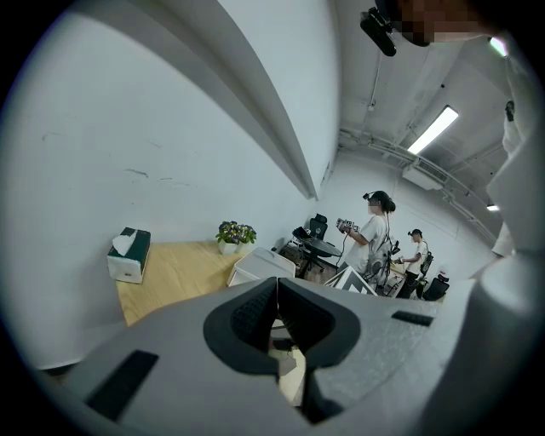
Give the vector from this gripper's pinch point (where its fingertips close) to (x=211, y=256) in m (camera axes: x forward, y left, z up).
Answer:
(0.382, 0.268, -0.114)

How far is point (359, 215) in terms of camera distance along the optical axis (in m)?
2.83

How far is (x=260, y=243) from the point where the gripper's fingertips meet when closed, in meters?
1.21

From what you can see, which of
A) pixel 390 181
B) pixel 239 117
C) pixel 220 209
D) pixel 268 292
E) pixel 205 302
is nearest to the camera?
pixel 205 302

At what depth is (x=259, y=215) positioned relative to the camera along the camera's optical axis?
41.58 inches

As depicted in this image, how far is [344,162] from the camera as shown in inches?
117.12

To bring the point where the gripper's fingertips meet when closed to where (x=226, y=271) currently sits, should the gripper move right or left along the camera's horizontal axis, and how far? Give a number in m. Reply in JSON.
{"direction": "left", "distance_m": 0.187}

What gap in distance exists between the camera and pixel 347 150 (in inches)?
115.62

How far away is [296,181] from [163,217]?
1436 mm

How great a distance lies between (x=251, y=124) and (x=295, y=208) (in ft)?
4.87

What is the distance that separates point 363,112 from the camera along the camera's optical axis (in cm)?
161.8

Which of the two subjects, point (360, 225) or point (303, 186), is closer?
point (303, 186)

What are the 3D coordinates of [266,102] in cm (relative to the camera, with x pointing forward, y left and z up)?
(49.2, 3.4, 54.1)

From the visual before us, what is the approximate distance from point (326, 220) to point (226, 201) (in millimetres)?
2657

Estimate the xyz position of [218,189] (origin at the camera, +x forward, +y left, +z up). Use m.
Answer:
(0.590, 0.271, 0.132)

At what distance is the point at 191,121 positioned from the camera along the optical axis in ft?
1.11

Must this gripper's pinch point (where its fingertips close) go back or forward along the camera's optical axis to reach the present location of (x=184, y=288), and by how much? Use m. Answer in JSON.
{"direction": "forward", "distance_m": 0.175}

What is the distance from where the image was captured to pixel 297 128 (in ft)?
2.25

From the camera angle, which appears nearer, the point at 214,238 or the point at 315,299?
the point at 315,299

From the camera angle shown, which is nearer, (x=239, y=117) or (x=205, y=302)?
(x=205, y=302)

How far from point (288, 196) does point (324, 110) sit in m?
0.99

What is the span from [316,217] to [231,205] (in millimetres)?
2398

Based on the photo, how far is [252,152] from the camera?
68.7 centimetres

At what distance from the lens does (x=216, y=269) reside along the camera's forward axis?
1.418ft

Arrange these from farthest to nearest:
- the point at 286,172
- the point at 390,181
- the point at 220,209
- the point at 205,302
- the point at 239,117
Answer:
the point at 390,181 → the point at 286,172 → the point at 220,209 → the point at 239,117 → the point at 205,302

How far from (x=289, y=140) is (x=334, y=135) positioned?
169.3cm

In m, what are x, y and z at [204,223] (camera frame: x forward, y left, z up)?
(0.586, 0.340, -0.034)
